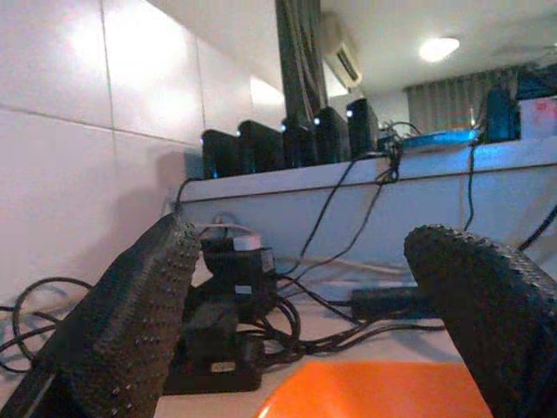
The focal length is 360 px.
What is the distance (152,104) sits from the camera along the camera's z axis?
2.244 ft

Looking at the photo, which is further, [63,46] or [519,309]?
[63,46]

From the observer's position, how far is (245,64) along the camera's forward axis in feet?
3.46

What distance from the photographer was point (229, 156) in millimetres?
753

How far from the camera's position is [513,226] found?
0.48 metres

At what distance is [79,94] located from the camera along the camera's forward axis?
0.54 meters

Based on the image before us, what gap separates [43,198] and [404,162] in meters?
0.51

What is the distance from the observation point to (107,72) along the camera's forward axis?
0.59 metres

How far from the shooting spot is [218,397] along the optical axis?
1.146ft

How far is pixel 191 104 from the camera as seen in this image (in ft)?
2.60

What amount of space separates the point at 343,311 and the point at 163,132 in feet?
1.57

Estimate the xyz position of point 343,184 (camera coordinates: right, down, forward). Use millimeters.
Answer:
(103, -36, 565)

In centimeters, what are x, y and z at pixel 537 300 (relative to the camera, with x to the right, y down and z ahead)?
(4.4, 1.6, 5.9)

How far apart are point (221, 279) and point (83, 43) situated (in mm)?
431

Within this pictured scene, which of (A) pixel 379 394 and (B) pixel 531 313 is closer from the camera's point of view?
(B) pixel 531 313

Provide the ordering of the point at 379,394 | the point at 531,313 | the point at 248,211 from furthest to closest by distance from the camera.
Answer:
1. the point at 248,211
2. the point at 379,394
3. the point at 531,313

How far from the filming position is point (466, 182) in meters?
0.51

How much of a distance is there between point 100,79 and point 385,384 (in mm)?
598

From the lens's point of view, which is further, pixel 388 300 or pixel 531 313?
pixel 388 300

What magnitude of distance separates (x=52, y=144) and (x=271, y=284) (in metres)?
0.38

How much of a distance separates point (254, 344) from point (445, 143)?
0.36m

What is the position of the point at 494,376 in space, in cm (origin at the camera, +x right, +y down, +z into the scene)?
(4.2, 3.3, 6.8)

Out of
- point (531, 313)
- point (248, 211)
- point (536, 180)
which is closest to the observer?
point (531, 313)
